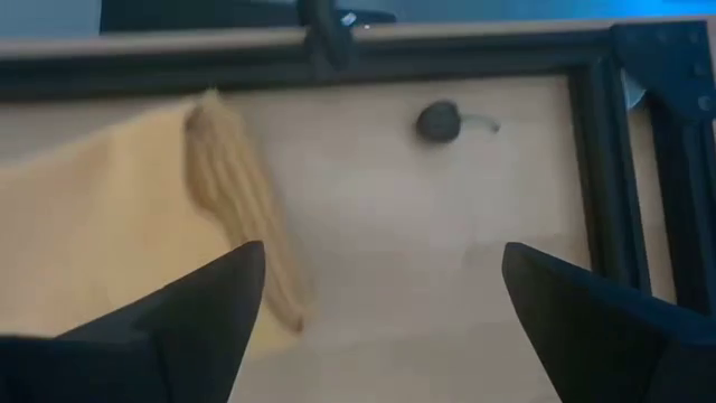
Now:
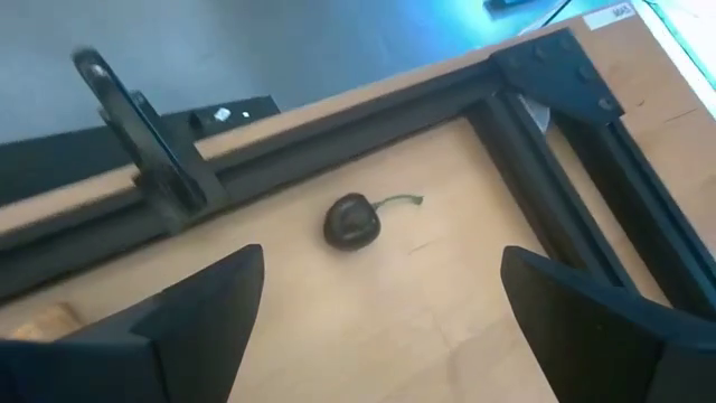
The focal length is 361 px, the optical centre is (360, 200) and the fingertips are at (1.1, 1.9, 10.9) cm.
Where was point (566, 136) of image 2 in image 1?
[652, 122]
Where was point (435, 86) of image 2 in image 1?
[551, 39]
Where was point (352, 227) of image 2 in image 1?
[438, 126]
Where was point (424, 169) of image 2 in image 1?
[512, 105]
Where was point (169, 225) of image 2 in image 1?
[317, 74]
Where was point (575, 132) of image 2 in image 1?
[662, 121]
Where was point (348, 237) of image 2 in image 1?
[432, 133]
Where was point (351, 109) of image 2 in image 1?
[474, 37]
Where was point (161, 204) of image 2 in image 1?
[317, 60]
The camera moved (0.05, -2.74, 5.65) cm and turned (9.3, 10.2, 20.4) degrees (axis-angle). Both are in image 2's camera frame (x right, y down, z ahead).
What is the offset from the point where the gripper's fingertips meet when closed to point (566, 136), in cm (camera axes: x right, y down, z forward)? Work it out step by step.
Match in image 1: (652, 122)
Lens distortion: small
Without the rotation = (652, 122) rotated by (-9.3, -10.2, -20.4) degrees = (523, 113)
Shift in x = 523 - 566 = -43 px
Pixels from centre = 523 - 360 = 163 px
Depth = (focal length × move right - pixels from centre × move ahead) / shift = (361 × 0.05 - 163 × 5.65) / (-43) = (18.05 - 920.95) / (-43) = -902.9 / (-43) = 21.0 cm
Right of the camera = (x - centre x) × depth / focal length = (566 - 360) × 21.0 / 361 = 12.0 cm
Down from the camera = (y - centre y) × depth / focal length = (136 - 200) × 21.0 / 361 = -3.7 cm
From the fingertips = (right, down, depth) - fingertips = (12.0, -3.7, 21.0) - (1.1, 1.9, 10.9) = (10.9, -5.6, 10.1) cm
If I closed now, would that point be between the fingertips? no
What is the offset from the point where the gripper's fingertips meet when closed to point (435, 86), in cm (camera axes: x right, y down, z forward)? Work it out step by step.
Match in image 1: (551, 39)
Lens distortion: small
Without the rotation = (551, 39) rotated by (-9.3, -10.2, -20.4) degrees = (418, 73)
Shift in x = 418 - 435 = -17 px
Pixels from centre = 418 - 360 = 58 px
Depth = (focal length × move right - pixels from centre × move ahead) / shift = (361 × 0.05 - 58 × 5.65) / (-17) = (18.05 - 327.7) / (-17) = -309.65 / (-17) = 18.2 cm
Right of the camera = (x - centre x) × depth / focal length = (435 - 360) × 18.2 / 361 = 3.8 cm
Down from the camera = (y - centre y) × depth / focal length = (86 - 200) × 18.2 / 361 = -5.7 cm
From the fingertips = (right, down, depth) - fingertips = (3.8, -5.7, 18.2) - (1.1, 1.9, 10.9) = (2.7, -7.6, 7.3) cm
If I closed now, would that point be between the fingertips? no
